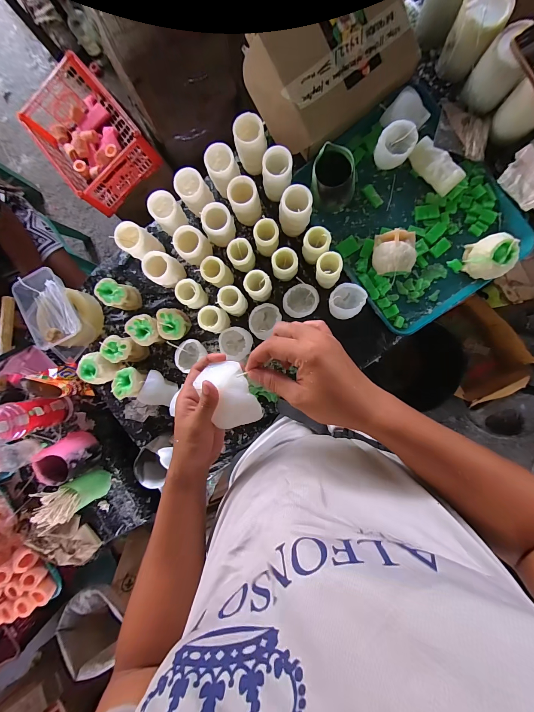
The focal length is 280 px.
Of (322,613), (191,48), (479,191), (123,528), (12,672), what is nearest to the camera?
(322,613)

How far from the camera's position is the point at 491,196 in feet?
1.937

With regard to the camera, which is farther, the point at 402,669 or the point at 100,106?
the point at 100,106

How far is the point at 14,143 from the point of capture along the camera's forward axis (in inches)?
59.58

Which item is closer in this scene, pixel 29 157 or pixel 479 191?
pixel 479 191

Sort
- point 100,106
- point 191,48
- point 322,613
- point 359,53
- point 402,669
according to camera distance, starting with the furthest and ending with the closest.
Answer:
point 100,106 > point 191,48 > point 359,53 > point 322,613 > point 402,669

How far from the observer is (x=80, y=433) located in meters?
0.706

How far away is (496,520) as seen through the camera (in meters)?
0.274

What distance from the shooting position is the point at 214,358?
15.03 inches

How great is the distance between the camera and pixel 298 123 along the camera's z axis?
568mm

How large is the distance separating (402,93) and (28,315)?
0.928 m

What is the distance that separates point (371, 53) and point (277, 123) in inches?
7.79

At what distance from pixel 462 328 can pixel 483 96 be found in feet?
2.758

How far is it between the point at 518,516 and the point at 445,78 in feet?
2.667

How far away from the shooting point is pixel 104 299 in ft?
2.074

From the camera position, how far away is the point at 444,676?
14.1 centimetres

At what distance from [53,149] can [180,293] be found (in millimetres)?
1046

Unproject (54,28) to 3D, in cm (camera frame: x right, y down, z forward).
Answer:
(-102.0, -157.1, 136.8)

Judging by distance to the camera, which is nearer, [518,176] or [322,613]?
[322,613]

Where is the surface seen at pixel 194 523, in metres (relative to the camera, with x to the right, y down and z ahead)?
(-0.092, 0.214, 0.363)

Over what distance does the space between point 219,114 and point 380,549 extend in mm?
1490

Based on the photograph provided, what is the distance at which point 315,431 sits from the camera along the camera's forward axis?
41.0cm

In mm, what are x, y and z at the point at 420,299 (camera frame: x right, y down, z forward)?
(340, -125, 629)
